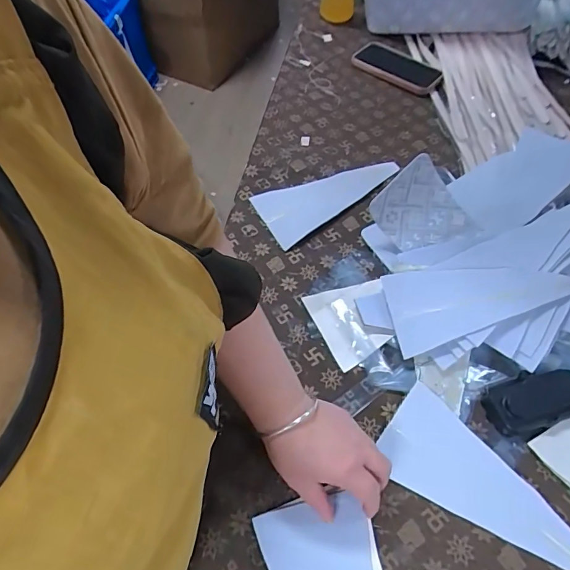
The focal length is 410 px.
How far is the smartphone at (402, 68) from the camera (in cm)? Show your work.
Edges: (358, 50), (437, 85)
Physical size parallel to the image plane: about 16.4 cm
Size in the image = sqrt((437 - 358)^2 + (85 - 50)^2) = 86 px
Distance = focal length * physical size / size in the image = 410 * 16.4 / 86 = 78.2 cm
